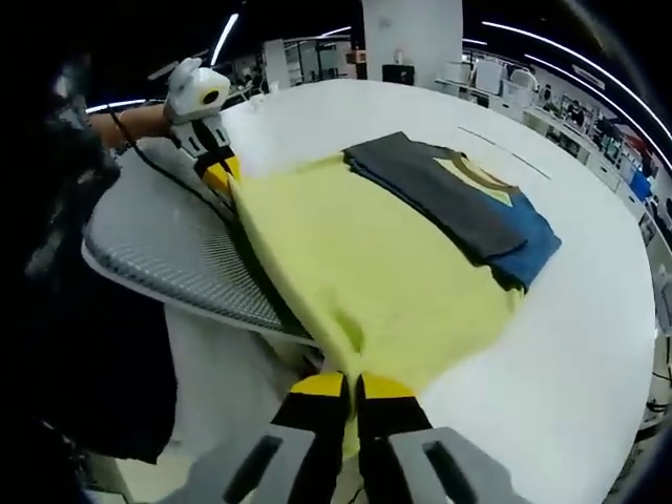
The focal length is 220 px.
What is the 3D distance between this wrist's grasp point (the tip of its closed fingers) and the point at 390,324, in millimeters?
33

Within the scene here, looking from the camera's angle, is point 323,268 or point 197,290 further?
point 323,268

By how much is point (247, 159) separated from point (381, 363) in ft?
1.50

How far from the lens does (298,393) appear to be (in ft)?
0.27

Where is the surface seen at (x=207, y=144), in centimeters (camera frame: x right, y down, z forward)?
(-17.9, -16.0, 20.8)

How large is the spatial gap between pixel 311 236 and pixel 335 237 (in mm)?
24

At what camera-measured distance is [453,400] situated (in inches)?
5.09

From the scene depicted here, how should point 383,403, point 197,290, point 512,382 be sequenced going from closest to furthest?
1. point 383,403
2. point 197,290
3. point 512,382

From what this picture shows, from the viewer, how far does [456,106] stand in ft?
2.15

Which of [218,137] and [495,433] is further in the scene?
[218,137]

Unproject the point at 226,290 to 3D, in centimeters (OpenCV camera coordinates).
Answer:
(-8.2, 1.4, 13.4)

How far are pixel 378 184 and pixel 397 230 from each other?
102mm

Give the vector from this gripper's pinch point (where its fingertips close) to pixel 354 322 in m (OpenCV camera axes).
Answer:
(-0.007, -0.019, 0.020)

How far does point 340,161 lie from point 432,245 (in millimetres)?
219

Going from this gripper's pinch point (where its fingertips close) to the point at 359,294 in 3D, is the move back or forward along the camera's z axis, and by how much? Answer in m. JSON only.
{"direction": "forward", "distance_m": 0.041}

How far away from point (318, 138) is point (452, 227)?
1.154ft

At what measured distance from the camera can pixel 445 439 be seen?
48 millimetres

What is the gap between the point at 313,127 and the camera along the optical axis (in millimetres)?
464

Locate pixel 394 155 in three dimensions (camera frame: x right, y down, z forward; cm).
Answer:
(7.7, -18.8, 32.6)

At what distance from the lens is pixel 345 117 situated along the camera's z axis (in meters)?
0.51

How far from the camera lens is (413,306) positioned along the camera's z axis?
6.29 inches

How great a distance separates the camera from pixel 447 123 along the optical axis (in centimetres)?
47.5

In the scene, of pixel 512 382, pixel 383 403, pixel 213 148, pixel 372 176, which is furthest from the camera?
pixel 372 176

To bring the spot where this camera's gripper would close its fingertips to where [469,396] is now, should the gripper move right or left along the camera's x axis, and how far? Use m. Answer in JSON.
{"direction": "right", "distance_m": 0.081}

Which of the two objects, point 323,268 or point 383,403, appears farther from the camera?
point 323,268

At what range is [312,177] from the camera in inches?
11.89

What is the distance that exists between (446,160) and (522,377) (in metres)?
0.34
